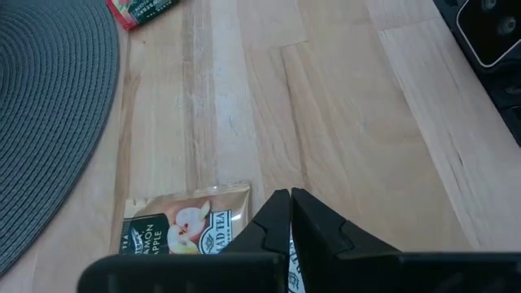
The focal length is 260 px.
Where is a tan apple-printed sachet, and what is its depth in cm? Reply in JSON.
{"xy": [180, 224], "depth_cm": 14.9}
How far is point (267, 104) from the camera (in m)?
0.17
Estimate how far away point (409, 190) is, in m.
0.14
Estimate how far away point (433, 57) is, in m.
0.16
